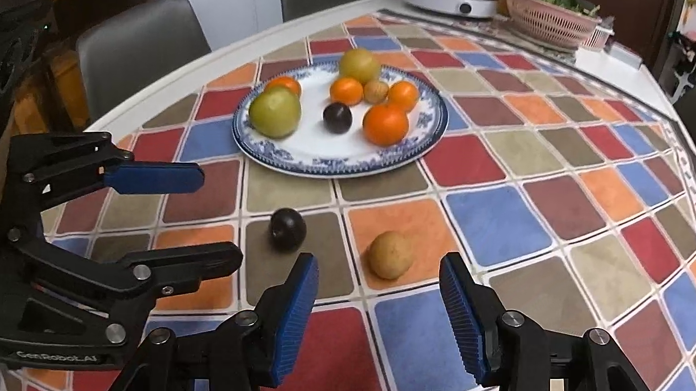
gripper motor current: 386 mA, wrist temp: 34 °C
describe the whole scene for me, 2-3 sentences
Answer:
A table with a multicolored checked surface holds a patterned plate of round fruit in green, orange, tan and near-black. A dark round fruit and a tan one sit on the table in front of the plate. Black gripper parts with blue pads reach in from the left and the bottom, and there's a chair and a pink basket in the background.
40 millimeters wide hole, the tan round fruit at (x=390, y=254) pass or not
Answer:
Yes.
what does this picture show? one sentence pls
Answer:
Black grippers with blue pads over a colorful checked table, with a plate of assorted round fruit and two loose fruits in front of it.
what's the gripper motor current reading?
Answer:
The gripper motor current is 386 mA.
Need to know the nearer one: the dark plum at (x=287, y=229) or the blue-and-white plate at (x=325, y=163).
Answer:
The dark plum.
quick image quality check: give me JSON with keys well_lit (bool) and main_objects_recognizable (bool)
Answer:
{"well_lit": true, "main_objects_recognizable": true}
